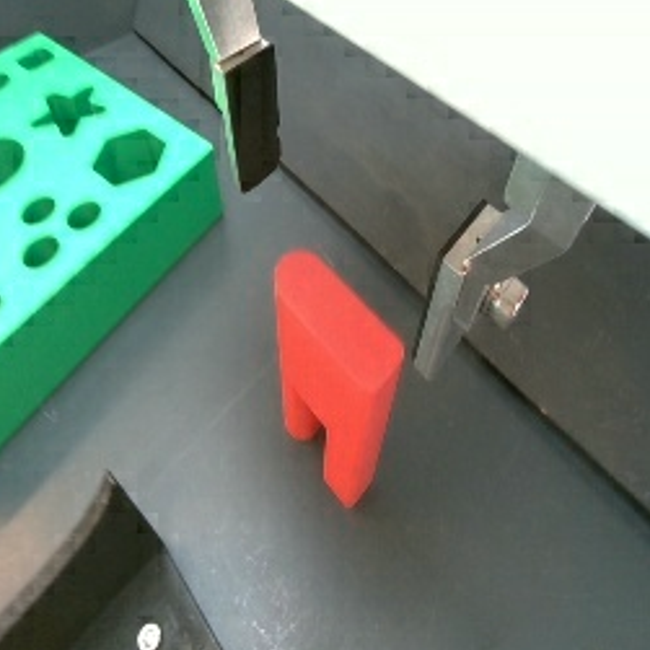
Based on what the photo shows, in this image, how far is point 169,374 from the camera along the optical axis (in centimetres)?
26.9

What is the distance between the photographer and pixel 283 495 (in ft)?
0.772

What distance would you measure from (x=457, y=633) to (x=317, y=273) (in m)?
0.156

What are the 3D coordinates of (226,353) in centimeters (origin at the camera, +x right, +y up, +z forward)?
(-6.8, -1.5, 27.9)

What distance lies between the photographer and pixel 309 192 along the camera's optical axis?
35.7 cm

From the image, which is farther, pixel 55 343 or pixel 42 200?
pixel 42 200

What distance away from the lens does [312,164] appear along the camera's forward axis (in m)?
0.346

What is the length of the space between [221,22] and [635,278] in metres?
0.241

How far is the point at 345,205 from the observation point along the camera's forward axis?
0.330 m

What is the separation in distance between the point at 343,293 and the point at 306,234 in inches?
6.64

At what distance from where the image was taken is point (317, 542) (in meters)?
0.224

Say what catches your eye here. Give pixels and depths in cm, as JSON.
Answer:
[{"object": "red peg", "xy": [335, 376], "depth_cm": 16.7}]

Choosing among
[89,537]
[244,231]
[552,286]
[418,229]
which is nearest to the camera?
[89,537]

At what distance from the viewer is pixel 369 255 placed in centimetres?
32.6

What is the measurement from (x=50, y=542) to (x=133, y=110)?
0.797 ft

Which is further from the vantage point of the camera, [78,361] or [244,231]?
[244,231]

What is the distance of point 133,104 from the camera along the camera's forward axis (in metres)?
0.323

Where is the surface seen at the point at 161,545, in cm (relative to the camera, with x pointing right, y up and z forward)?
(-8.7, -8.8, 21.3)
